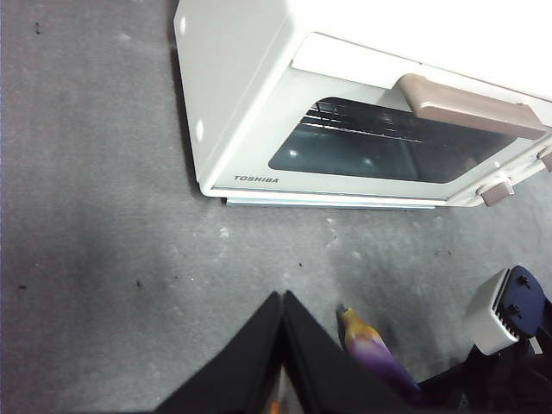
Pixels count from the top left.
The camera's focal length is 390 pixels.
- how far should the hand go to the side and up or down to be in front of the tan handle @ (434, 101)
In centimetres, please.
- 9 cm right / 5 cm up
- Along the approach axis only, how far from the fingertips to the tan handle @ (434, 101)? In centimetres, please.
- 14 cm
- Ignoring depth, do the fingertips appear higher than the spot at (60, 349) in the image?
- yes
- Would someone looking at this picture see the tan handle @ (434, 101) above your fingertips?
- yes
